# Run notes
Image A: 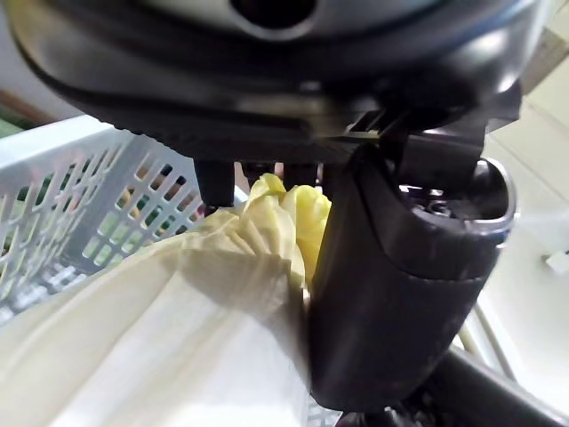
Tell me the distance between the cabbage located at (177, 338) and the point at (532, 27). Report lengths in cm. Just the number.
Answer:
8.6
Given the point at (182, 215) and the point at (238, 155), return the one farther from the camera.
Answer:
point at (182, 215)
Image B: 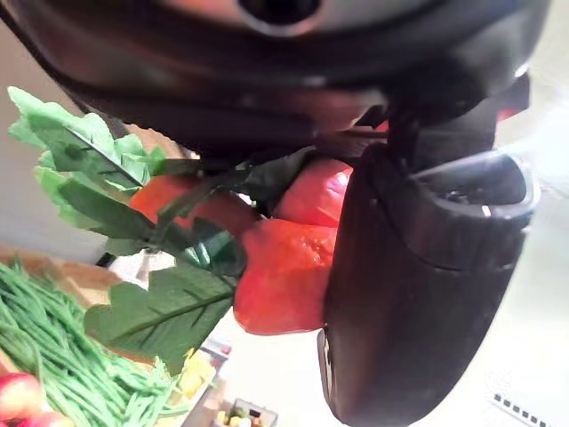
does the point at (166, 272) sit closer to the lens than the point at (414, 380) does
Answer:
no
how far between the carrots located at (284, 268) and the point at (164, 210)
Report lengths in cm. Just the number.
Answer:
4.5
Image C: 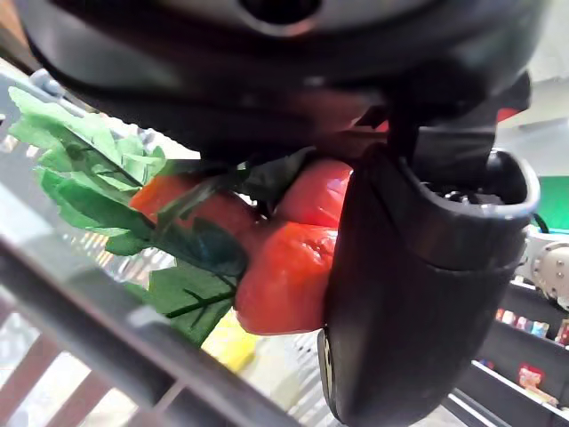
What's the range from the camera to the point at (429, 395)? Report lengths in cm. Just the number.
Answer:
6.2
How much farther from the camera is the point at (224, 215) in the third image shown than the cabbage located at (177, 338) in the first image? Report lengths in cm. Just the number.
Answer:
2.6
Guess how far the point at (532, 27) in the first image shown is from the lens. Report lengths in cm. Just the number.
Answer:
3.8
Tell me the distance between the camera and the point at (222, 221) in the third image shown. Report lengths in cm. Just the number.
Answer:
8.6
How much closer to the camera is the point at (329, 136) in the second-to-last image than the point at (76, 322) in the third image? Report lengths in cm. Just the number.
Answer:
2.4
